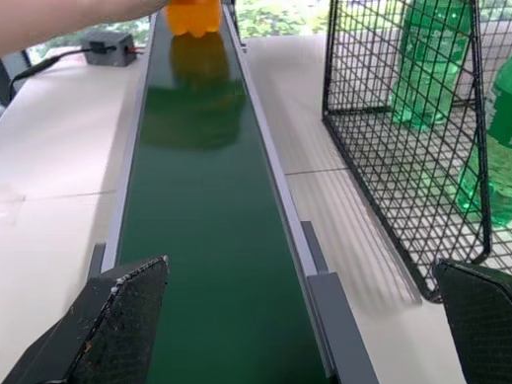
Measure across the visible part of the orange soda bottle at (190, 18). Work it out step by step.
Physical size ~ 6.1 cm
Edges: (167, 18), (220, 18)
Apparent size = 220 - 167 = 53 px
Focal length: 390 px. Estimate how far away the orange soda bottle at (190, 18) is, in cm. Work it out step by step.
Distance = focal length * physical size / apparent size = 390 * 6.1 / 53 = 44.9 cm
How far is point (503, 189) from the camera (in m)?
0.271
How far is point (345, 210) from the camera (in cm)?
31.1
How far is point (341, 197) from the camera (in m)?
0.324
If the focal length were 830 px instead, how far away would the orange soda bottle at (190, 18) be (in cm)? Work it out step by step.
Distance = focal length * physical size / apparent size = 830 * 6.1 / 53 = 95.5 cm
